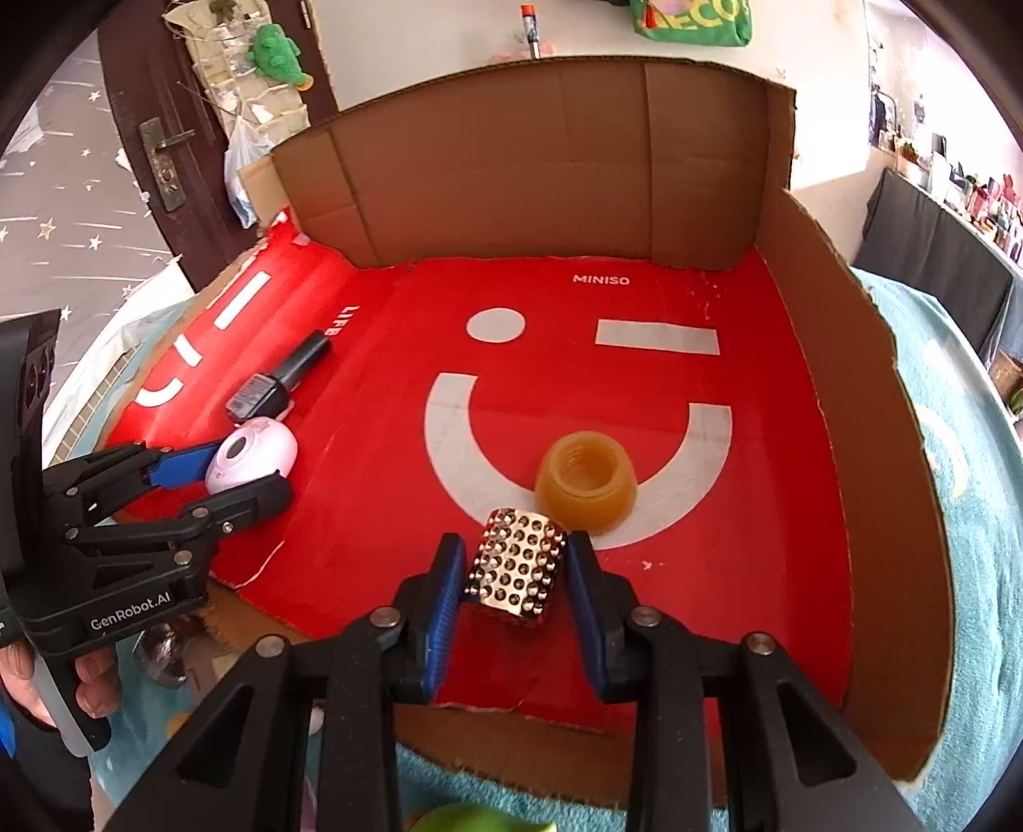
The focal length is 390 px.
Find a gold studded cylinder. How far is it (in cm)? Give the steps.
Pixel: (516, 561)
Edge pixels: (477, 547), (555, 576)
Apparent size = sqrt((555 - 477)^2 + (576 - 547)^2) = 83 px
Real size ≈ 2.4 cm
Distance = focal length * real size / apparent size = 390 * 2.4 / 83 = 11.3 cm
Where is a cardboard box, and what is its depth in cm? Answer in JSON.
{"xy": [665, 163], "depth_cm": 16.8}
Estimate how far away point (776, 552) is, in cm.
11.0
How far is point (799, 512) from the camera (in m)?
0.109
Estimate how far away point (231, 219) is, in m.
0.672
